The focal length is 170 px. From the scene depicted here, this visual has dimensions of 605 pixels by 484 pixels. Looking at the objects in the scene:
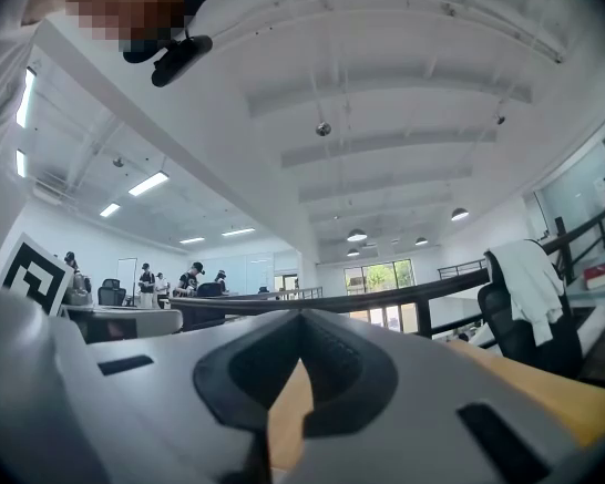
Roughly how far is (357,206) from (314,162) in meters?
2.312

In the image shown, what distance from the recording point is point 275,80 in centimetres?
163.0

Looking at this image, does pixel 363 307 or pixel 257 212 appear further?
pixel 257 212

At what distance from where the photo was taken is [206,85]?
1.151 m

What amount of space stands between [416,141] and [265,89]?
9.606 ft

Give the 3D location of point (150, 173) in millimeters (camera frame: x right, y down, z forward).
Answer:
(-3314, -1434, 2697)

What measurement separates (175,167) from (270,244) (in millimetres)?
3561

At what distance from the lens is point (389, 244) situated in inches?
224.14

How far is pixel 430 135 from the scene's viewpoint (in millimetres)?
2552

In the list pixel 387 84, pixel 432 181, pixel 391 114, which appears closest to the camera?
pixel 387 84

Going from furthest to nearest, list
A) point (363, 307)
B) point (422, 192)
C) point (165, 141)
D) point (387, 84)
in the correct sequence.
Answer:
point (422, 192) > point (387, 84) > point (165, 141) > point (363, 307)

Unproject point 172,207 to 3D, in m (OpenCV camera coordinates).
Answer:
(-3.842, -0.960, 4.138)

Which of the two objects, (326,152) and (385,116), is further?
(326,152)

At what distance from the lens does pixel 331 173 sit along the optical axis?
145.59 inches

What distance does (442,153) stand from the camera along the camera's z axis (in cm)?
289.2

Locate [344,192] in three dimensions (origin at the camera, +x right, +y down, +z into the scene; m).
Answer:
(1.096, -1.302, 4.212)

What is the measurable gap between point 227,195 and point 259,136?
1.376 metres

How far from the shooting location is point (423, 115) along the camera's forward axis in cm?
211.2

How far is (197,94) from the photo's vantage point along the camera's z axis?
108.2 cm

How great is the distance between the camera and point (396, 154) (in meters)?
3.079

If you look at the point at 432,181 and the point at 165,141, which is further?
the point at 432,181

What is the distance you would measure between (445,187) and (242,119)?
547.5 cm

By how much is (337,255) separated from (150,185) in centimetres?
564.3
